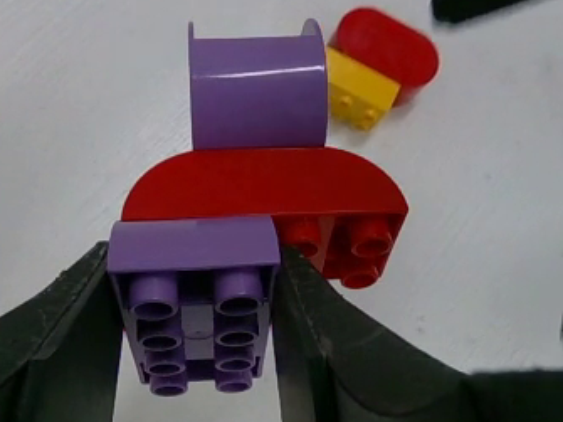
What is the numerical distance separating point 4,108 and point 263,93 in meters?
0.257

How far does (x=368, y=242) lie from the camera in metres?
0.153

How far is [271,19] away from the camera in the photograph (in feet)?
1.327

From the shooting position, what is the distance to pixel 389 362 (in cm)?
8.3

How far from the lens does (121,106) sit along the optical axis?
37.1cm

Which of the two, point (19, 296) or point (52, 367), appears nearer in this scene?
point (52, 367)

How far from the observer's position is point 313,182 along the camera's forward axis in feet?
0.482

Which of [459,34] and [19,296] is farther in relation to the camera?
[459,34]

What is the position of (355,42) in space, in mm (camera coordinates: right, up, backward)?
(42, 97, -380)

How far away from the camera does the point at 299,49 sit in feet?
0.503

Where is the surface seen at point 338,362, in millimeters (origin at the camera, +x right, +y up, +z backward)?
(7, -18, -82)

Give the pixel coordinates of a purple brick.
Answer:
(192, 318)

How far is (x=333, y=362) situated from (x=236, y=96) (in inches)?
3.25

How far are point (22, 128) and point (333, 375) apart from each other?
323mm

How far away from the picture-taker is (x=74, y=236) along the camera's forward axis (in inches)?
13.75

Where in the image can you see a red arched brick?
[268,202]

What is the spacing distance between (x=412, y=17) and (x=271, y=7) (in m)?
0.093

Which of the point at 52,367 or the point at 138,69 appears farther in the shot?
the point at 138,69

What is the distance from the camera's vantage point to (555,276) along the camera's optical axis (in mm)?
408
